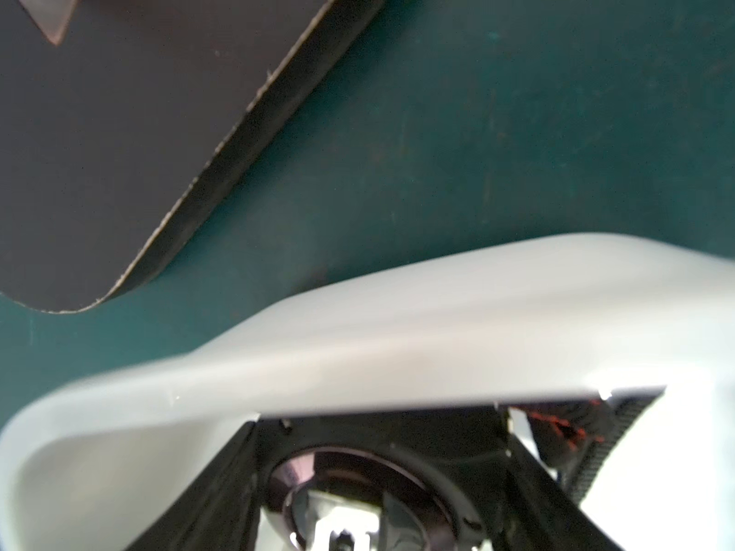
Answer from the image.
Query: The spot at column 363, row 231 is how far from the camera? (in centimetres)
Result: The distance from the camera to the spot at column 363, row 231 is 8.6 cm.
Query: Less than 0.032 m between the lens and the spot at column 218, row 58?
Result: No
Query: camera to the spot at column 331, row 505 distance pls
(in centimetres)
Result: The spot at column 331, row 505 appears at a camera distance of 7.4 cm.
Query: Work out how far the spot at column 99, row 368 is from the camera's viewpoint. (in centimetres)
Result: Looking through the camera, the spot at column 99, row 368 is about 13.9 cm away.
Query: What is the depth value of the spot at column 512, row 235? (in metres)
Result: The depth of the spot at column 512, row 235 is 0.076 m.
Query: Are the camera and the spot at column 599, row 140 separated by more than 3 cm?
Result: Yes
